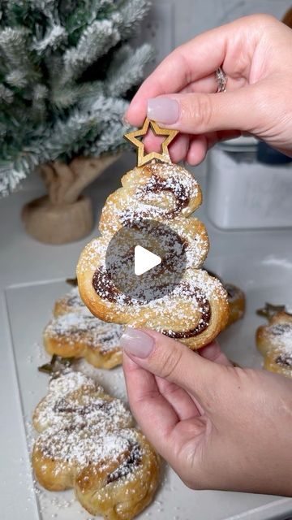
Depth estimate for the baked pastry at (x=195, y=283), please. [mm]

486 mm

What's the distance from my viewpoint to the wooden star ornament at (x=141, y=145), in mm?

495 mm

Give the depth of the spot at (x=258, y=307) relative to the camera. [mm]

657 mm

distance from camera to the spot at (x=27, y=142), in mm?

652 mm

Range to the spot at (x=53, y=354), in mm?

585 mm

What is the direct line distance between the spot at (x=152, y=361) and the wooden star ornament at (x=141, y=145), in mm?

130 mm

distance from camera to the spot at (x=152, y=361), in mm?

445 mm

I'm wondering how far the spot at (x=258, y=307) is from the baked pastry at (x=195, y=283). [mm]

182 mm

